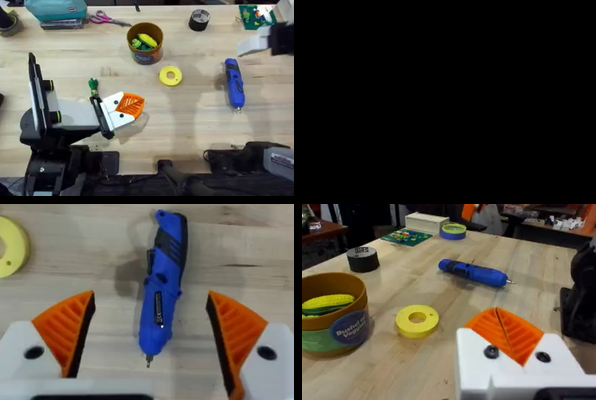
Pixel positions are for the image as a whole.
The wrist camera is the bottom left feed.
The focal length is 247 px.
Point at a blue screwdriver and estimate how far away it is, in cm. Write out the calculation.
Position in the image: (162, 287)
Edges: (143, 286), (181, 291)
Span in the image = √((181 − 143)² + (291 − 286)²) = 38 px
Real span ≈ 5.3 cm
Depth = focal length × real span ÷ span in the image = 247 × 5.3 ÷ 38 = 34.4 cm
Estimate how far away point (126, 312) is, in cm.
38.3
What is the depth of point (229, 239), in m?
0.364
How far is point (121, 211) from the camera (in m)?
0.357
